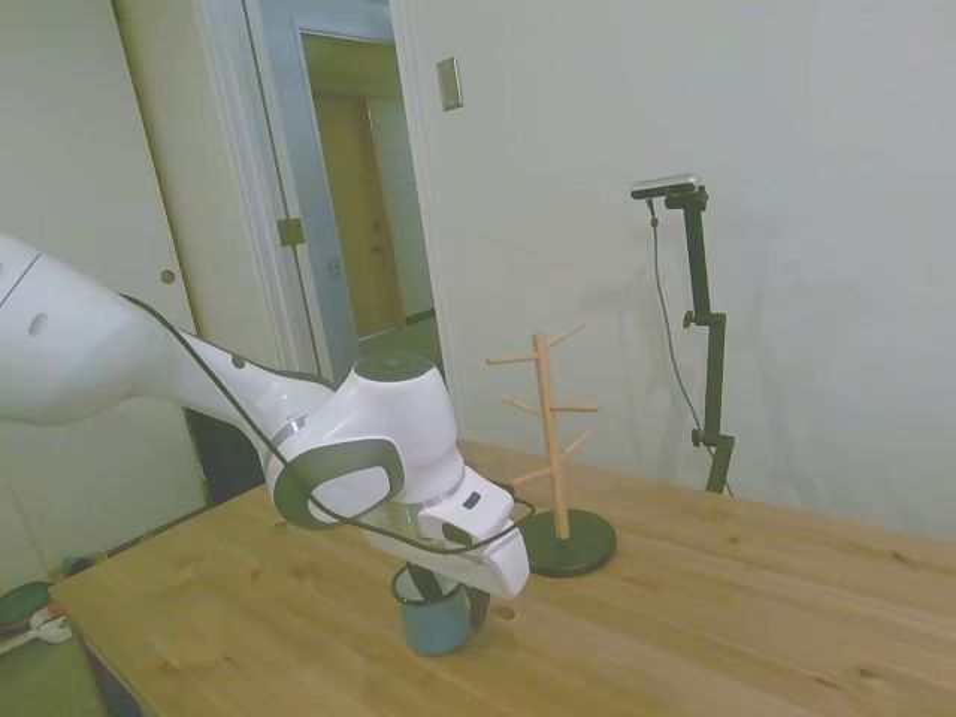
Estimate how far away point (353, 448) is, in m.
0.489
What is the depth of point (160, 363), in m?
0.473
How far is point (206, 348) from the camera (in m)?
0.523
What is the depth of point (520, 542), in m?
0.575
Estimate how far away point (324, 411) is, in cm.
50.6
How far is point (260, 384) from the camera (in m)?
0.561
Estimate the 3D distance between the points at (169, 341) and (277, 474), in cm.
13.8
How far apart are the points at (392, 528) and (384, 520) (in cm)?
1.1
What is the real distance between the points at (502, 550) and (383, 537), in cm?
16.3
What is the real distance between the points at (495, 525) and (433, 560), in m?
0.111
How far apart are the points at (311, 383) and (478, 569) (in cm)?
25.1
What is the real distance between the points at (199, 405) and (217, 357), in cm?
4.8
